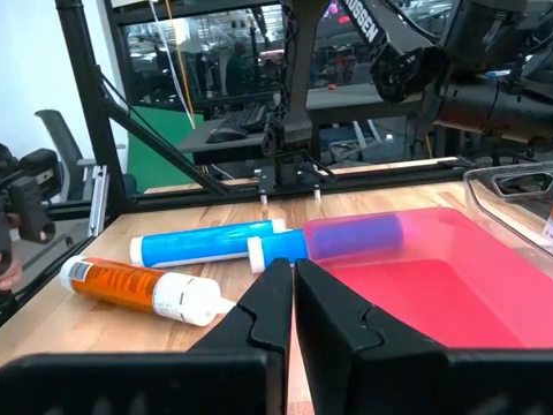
Question: How far should the end effector advance along its axis to be level with the blue-and-white tube at column 210, row 243? Tell me briefly.
Answer: Estimated 35.5 centimeters.

Question: Say whether the arm needs to shift left or right to align with the blue-and-white tube at column 210, row 243. Tell me briefly.
Answer: Left.

